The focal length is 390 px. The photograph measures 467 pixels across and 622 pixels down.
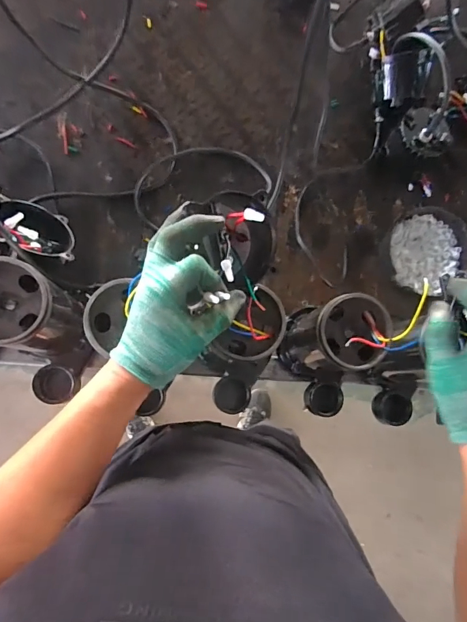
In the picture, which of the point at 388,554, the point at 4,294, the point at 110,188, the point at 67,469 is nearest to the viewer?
the point at 67,469

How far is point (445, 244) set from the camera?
0.65m

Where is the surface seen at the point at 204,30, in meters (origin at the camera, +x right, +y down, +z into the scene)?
(-0.043, -0.435, 0.662)

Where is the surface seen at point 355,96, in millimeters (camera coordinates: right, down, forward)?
(209, -362, 695)

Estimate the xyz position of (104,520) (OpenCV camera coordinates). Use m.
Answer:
(-0.095, 0.154, 0.275)

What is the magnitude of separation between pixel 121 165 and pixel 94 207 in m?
0.08

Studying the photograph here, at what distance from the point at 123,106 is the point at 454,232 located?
0.56m

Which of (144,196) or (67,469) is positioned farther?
(144,196)

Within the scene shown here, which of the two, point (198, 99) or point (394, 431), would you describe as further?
point (394, 431)

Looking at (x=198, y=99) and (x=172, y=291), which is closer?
(x=172, y=291)

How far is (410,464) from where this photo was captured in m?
1.35

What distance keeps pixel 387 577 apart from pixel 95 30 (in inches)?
68.74

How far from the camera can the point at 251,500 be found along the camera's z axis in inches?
12.57

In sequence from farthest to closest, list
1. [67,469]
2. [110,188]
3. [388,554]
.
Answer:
[388,554]
[110,188]
[67,469]

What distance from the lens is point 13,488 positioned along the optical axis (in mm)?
302

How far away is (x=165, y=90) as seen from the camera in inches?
24.84

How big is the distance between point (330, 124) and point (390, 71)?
0.11 metres

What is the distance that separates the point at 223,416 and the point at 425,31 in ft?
3.66

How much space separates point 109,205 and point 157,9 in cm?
30.5

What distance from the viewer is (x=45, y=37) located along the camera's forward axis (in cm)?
62.2

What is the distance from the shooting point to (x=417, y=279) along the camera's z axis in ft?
2.06

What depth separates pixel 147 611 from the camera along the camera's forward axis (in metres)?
0.20

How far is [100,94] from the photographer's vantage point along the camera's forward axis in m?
0.63
